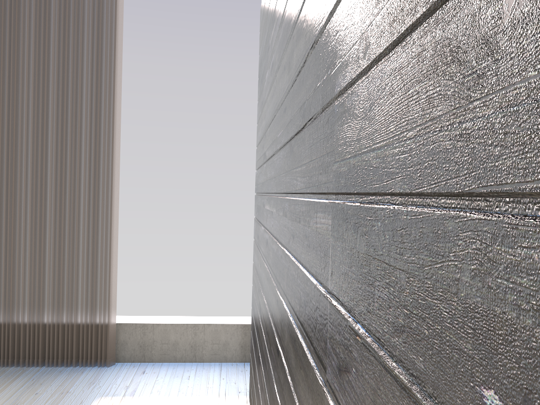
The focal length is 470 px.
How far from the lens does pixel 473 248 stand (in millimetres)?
251

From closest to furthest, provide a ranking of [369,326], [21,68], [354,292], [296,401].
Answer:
[369,326] < [354,292] < [296,401] < [21,68]

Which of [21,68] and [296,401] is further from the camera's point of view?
[21,68]

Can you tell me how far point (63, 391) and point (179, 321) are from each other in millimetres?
809

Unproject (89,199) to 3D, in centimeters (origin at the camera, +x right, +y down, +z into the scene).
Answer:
(-114, -2, 297)

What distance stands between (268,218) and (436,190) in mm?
1316

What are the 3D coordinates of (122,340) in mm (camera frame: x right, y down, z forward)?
(-971, 906, 3071)

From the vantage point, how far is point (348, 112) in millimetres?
535

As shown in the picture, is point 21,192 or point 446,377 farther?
point 21,192

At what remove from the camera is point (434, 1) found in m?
0.31

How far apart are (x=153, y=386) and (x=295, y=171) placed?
2.20 m

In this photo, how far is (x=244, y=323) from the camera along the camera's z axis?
3.15m

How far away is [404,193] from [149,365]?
3018mm

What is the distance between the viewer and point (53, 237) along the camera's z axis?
116 inches

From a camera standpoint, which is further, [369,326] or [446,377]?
[369,326]

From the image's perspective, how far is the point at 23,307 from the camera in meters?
2.94

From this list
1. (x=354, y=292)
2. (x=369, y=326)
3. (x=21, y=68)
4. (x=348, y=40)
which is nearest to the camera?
(x=369, y=326)

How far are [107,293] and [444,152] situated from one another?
3.00 m

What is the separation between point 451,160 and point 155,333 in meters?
3.07

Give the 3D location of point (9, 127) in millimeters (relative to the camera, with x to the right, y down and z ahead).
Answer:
(-1620, -468, 2912)

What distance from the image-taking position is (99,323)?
2977 mm

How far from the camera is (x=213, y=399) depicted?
2571 millimetres

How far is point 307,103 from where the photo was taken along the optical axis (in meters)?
0.84
